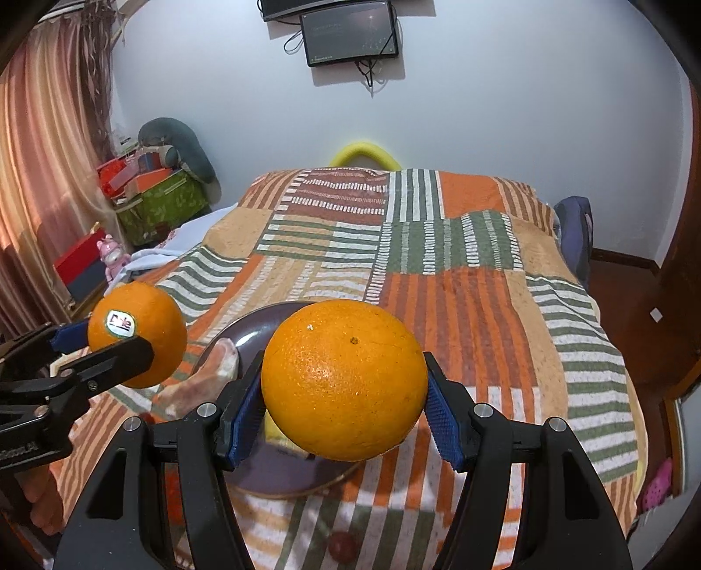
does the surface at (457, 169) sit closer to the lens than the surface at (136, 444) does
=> No
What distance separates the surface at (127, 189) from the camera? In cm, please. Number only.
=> 105.1
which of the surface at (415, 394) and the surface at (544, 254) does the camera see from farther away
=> surface at (544, 254)
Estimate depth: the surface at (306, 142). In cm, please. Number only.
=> 119.2
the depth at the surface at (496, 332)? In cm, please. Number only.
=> 24.8
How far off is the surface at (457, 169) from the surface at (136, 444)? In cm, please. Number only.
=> 136.0
